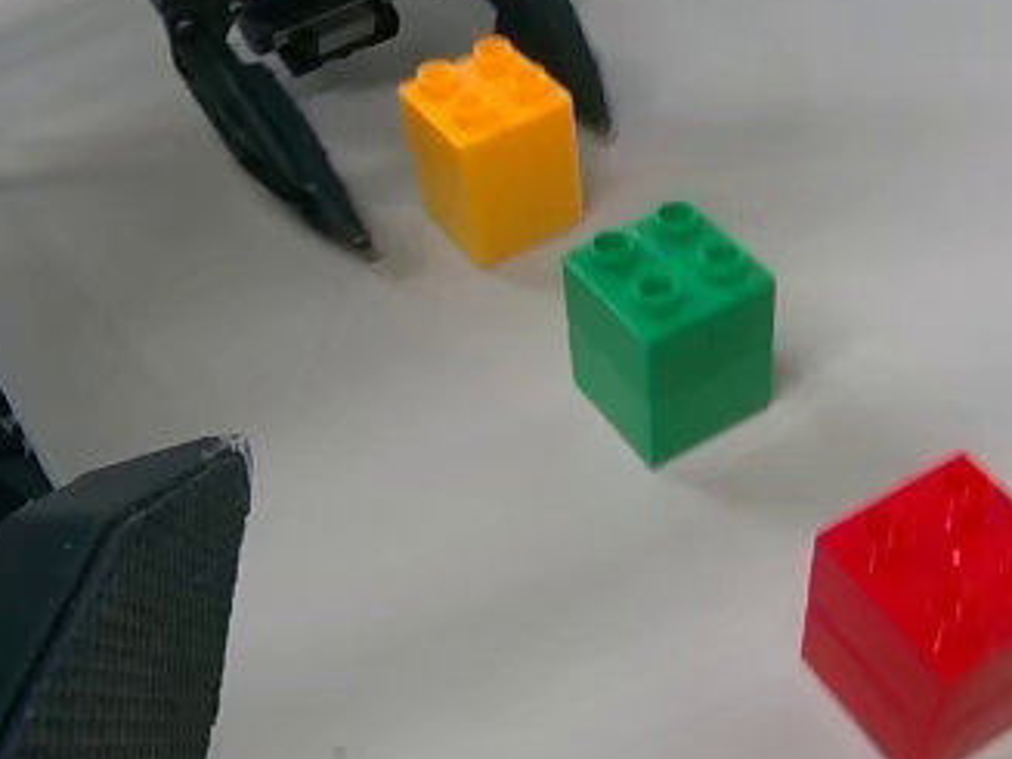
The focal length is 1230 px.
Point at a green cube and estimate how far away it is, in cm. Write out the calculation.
Position in the image: (670, 302)
Opposite edges: (624, 229), (724, 429)
Size in the image = sqrt((724 - 624)**2 + (429 - 229)**2) = 224 px
Real size ~ 4.4 cm
Distance from the camera = focal length * real size / size in the image = 1230 * 4.4 / 224 = 24.2 cm
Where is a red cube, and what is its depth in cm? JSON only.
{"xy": [951, 605], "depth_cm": 17.5}
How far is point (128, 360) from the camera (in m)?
0.28
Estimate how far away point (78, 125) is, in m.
0.35
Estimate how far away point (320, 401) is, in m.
0.27
